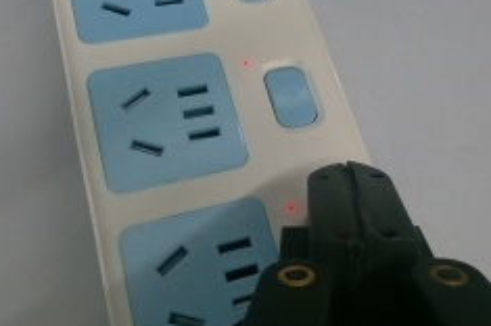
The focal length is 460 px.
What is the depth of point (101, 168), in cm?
10.6
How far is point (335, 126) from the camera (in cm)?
12.3
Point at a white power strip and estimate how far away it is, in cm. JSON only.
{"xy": [212, 115], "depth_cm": 11.6}
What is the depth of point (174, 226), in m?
0.105
